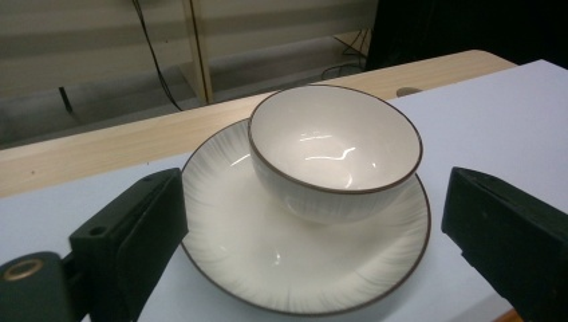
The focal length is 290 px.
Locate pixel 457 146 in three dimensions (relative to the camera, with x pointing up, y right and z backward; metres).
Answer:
(0.014, 0.175, -0.293)

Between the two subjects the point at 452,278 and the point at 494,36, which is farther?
the point at 494,36

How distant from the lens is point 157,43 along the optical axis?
1.258m

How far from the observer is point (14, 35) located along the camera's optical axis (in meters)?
1.035

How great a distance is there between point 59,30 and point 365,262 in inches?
53.85

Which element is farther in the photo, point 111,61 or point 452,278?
point 111,61

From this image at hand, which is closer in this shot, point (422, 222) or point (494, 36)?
point (422, 222)

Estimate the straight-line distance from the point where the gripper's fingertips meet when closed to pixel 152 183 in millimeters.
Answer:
57

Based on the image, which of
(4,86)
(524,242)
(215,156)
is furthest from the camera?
(4,86)

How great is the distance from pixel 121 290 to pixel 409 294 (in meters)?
0.182

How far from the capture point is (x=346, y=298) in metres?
0.170

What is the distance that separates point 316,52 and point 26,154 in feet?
6.369

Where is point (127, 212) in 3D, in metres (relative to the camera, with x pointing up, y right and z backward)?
(-0.012, -0.035, -0.065)

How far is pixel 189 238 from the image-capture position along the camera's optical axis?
0.610 ft

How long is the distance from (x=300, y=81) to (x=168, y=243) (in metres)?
1.744

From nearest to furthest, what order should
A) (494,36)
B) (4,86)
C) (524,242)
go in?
1. (524,242)
2. (494,36)
3. (4,86)

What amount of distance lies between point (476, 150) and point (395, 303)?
19.1cm

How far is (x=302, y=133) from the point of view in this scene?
0.233 m

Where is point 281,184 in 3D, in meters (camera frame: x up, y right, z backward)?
(-0.013, -0.001, -0.165)

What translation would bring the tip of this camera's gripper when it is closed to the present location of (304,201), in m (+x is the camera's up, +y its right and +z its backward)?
(-0.015, 0.002, -0.050)

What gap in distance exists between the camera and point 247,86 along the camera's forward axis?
1.694 m

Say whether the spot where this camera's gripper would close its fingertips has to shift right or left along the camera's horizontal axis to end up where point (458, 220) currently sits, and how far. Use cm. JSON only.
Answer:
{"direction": "right", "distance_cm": 4.2}

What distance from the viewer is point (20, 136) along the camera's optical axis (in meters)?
1.335

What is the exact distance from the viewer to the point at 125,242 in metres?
0.061

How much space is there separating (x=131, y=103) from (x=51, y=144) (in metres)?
1.373

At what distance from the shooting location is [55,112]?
1.463 meters

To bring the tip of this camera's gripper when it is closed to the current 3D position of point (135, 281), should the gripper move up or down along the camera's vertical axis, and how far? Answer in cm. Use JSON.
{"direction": "down", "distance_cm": 1.9}
